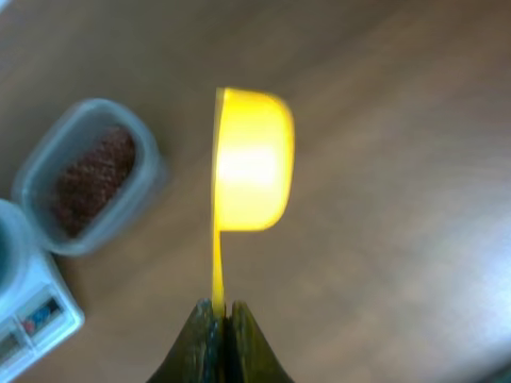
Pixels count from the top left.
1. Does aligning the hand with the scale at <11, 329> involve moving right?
no
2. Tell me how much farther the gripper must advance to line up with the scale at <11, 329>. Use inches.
9.5 inches
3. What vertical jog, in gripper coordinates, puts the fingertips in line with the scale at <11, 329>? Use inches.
down: 10.3 inches
